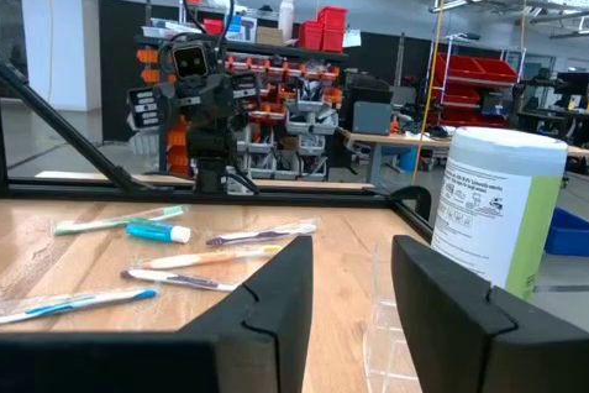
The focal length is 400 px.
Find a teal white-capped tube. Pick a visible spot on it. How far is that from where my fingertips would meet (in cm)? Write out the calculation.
Where the fingertips would meet: at (352, 250), depth ~ 10.9 cm
Teal white-capped tube: at (164, 231), depth ~ 57.5 cm
Forward = object depth - fingertip depth = 57.5 - 10.9 = 46.6 cm
Right of the fingertips ~ -22.5 cm
Down from the fingertips ~ 5.3 cm
Straight-line distance = sqrt(forward**2 + right**2 + down**2) = sqrt(46.6**2 + (-22.5)**2 + 5.3**2) = 52.0 cm
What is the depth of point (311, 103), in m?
2.35
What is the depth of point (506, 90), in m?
4.08
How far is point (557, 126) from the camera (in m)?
4.08
